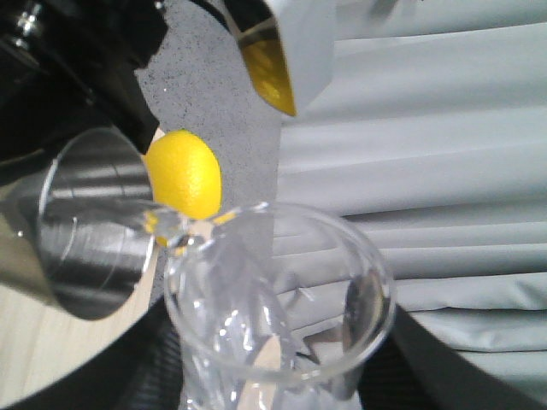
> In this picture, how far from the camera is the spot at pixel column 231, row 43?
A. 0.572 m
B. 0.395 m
A
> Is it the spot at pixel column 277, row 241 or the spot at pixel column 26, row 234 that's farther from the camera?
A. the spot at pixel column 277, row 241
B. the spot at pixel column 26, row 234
A
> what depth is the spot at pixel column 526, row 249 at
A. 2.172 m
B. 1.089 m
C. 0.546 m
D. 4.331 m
C
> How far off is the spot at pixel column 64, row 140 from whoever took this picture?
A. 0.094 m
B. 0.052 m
A
